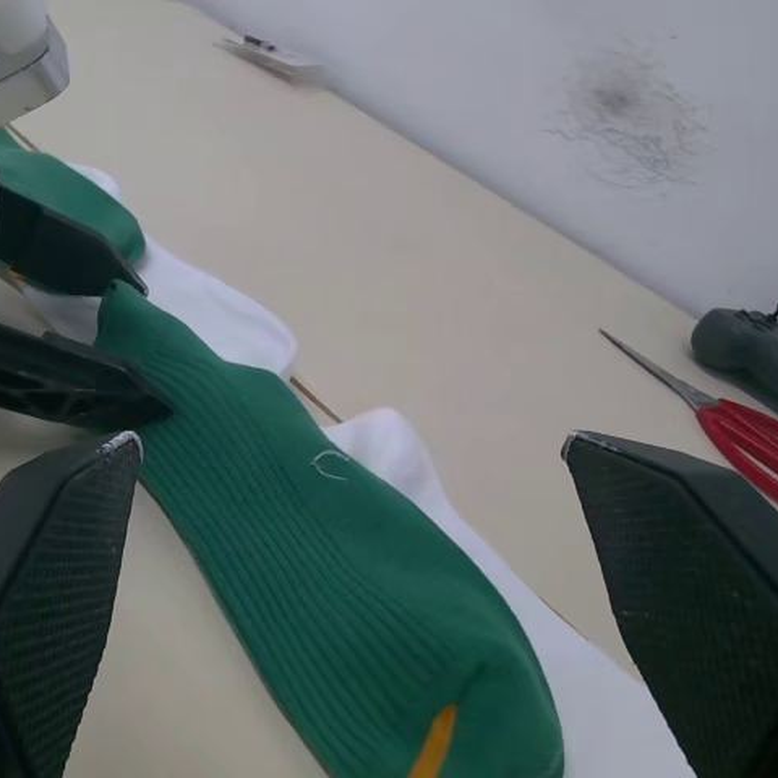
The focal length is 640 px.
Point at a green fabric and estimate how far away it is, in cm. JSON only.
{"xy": [370, 624], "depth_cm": 18.0}
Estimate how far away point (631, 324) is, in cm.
50.5
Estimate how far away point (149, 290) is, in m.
0.29
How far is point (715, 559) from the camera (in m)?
0.07
